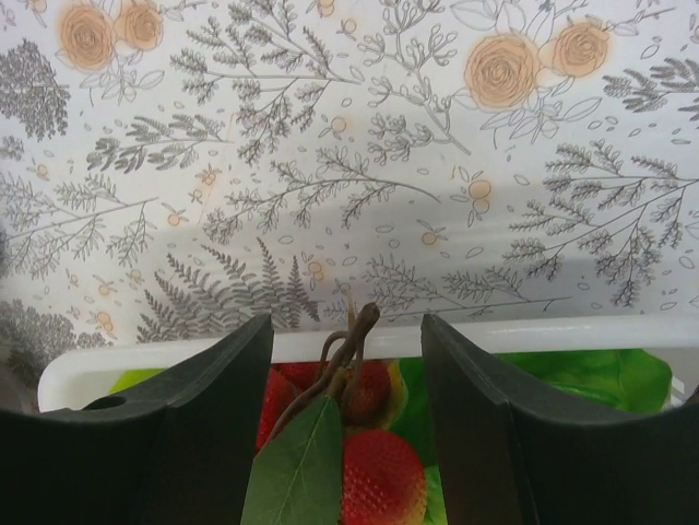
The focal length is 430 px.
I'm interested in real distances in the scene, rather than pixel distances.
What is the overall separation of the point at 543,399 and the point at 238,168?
9.84 inches

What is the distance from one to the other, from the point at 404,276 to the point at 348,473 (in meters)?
0.151

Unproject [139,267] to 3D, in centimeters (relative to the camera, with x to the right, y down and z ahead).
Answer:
(-15.7, 0.0, 31.9)

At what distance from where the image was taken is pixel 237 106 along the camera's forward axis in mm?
271

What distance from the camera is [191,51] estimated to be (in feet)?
0.875

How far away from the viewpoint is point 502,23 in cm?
23.2

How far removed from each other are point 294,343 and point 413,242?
11.8 centimetres

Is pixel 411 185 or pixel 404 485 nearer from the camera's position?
pixel 404 485

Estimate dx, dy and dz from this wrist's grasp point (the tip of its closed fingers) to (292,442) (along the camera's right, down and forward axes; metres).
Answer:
(-0.021, 0.048, 0.016)

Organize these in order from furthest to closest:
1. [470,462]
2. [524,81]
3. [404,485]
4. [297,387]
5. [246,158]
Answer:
[246,158]
[524,81]
[297,387]
[404,485]
[470,462]

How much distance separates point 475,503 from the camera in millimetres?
84

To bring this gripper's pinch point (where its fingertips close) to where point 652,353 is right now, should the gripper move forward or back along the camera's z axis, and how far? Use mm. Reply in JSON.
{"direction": "forward", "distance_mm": 30}

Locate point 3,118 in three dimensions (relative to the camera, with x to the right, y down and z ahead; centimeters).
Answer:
(-24.8, -10.7, 30.5)

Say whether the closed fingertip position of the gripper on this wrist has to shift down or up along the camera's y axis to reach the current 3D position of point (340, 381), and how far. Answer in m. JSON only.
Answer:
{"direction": "down", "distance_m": 0.026}

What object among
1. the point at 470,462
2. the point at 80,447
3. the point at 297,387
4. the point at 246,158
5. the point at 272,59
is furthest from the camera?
the point at 246,158

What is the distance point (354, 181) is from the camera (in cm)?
27.1

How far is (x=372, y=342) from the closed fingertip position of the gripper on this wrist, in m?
0.037

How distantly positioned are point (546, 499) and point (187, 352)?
179mm

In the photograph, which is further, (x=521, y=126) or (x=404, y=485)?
(x=521, y=126)

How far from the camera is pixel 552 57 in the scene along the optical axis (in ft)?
0.760

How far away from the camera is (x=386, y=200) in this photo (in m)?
0.271

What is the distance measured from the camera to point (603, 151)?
0.240m

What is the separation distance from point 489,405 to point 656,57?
0.796 feet

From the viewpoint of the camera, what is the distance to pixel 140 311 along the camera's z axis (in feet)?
1.081

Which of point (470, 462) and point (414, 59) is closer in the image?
point (470, 462)

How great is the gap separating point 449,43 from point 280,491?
238 millimetres

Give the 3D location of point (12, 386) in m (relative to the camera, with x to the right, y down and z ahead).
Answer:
(-0.292, 0.103, 0.367)
